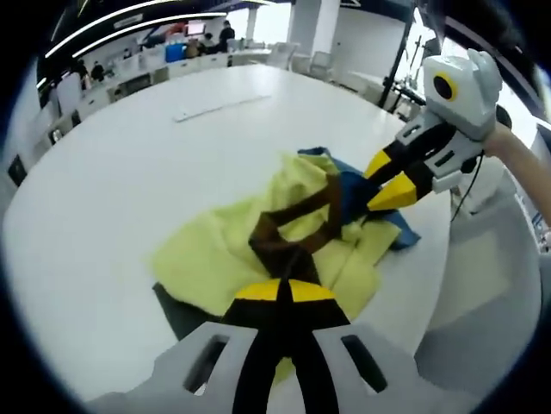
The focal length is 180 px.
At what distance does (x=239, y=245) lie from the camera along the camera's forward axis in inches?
6.39

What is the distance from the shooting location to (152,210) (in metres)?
0.19

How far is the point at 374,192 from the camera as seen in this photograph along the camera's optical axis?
16.5 centimetres

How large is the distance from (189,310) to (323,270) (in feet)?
0.43

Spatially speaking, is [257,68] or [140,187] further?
[257,68]

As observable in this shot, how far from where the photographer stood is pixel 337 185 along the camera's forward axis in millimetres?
163

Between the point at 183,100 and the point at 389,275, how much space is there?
24.91 inches

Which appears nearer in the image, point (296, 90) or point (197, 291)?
point (197, 291)

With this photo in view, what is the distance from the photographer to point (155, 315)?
0.381 ft

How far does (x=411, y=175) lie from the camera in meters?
0.13

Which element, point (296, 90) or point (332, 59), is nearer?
point (296, 90)

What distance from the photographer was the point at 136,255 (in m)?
0.15

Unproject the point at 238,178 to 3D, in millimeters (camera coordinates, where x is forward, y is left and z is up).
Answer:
(243, 61, 33)

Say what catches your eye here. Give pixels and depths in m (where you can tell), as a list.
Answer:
- brown strap [293, 216]: 0.189 m
- dark sheet [176, 312]: 0.120 m
- crumpled yellow garment [210, 258]: 0.151 m
- white round table [112, 173]
- thin pale strip [210, 109]: 0.386 m

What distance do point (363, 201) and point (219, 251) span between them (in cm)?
14.4

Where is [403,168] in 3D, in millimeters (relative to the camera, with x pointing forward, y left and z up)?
(158, -125, 35)

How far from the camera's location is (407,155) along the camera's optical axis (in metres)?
0.15

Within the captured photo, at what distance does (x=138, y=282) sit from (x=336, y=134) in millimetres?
423
